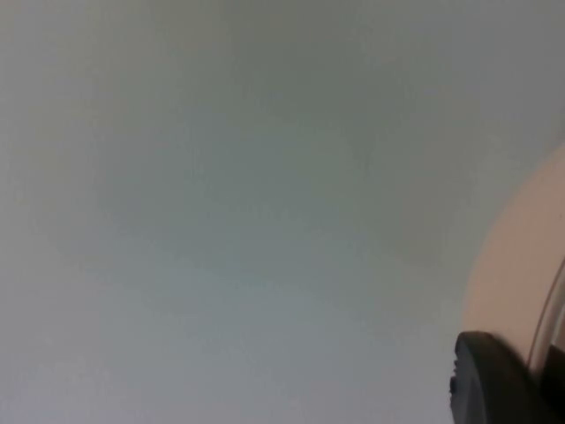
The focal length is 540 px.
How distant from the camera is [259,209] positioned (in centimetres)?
25.4

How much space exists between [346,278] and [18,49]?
18.8 cm

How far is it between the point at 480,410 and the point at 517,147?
17.3cm

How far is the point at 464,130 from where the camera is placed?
240mm

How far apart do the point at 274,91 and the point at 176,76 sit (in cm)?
4.6

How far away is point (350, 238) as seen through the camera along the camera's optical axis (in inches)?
9.90

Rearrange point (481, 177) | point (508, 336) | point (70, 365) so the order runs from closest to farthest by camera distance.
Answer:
point (508, 336) < point (481, 177) < point (70, 365)

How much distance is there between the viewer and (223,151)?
0.25 meters

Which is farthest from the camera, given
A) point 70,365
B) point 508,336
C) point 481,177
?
point 70,365

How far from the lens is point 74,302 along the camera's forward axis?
10.58 inches

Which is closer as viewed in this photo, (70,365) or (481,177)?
(481,177)

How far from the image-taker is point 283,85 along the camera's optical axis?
0.809 feet

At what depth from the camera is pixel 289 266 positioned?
256 millimetres

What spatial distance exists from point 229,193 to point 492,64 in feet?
0.42

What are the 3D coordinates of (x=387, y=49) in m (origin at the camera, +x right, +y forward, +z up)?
(0.045, 0.239, 0.076)

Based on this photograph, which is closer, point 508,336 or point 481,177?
point 508,336

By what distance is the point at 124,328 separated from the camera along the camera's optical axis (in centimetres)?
26.8

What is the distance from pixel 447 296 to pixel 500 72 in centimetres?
10.1

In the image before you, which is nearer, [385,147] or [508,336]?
[508,336]

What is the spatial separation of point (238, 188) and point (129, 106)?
64mm

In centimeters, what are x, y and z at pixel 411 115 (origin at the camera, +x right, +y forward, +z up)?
(5.6, 24.1, 4.7)

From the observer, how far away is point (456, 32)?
23.4 cm

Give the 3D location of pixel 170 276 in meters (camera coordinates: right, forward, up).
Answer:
(-0.056, 0.262, -0.026)
